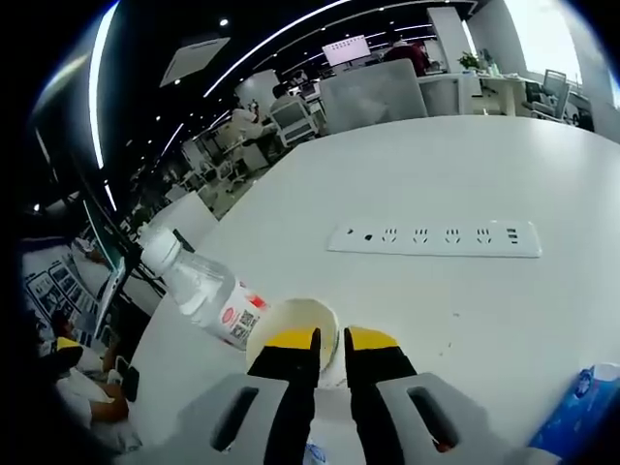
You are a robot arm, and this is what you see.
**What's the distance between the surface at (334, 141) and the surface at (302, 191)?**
34.3 cm

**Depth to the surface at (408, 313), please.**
18.7 cm

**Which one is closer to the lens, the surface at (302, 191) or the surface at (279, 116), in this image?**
the surface at (302, 191)

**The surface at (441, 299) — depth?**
18.1 cm

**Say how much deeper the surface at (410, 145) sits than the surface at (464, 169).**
15.1 cm

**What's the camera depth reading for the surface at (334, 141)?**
71.4 cm

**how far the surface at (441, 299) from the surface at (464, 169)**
27.4 cm

